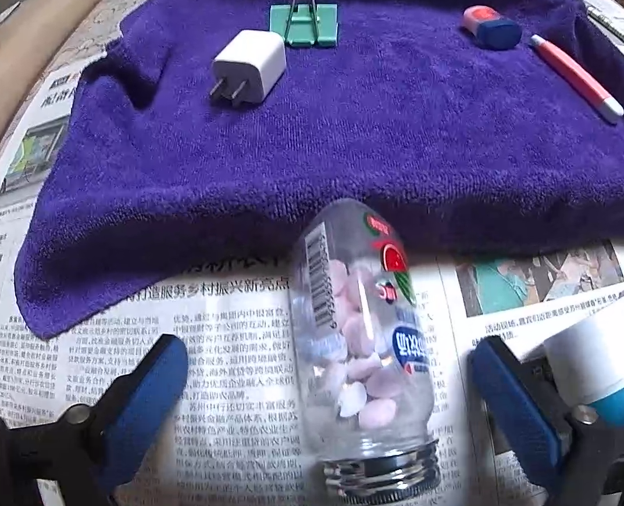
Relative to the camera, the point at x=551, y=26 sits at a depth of 19.3 cm.
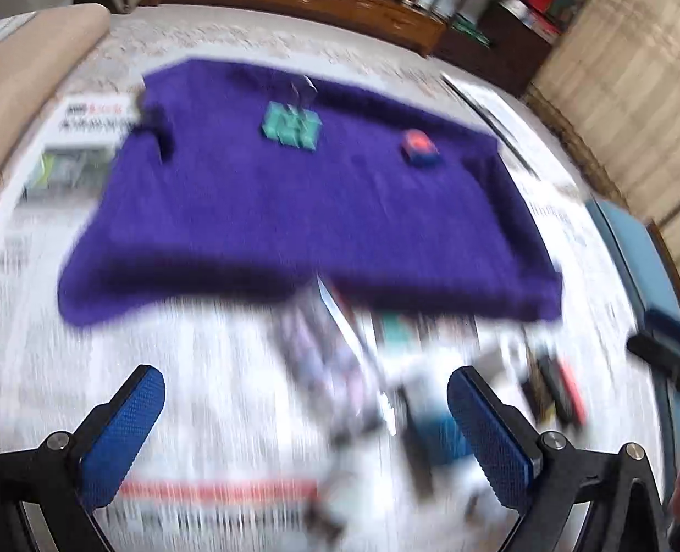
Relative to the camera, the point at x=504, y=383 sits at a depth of 21.0 cm.
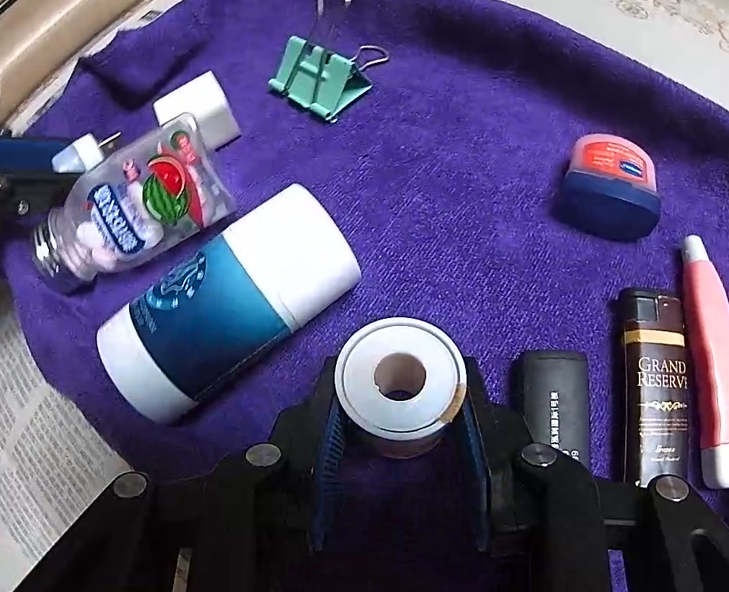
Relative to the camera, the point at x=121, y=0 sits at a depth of 26.2 cm.
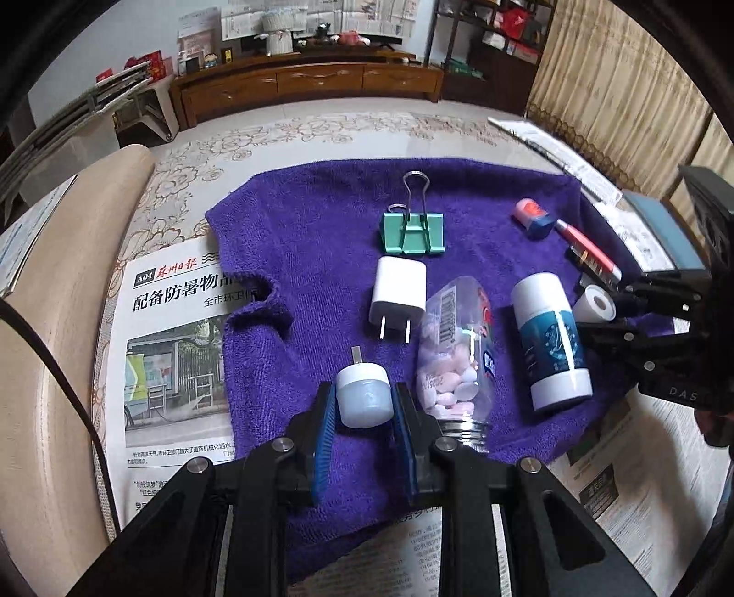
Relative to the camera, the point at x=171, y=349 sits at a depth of 14.1 cm.
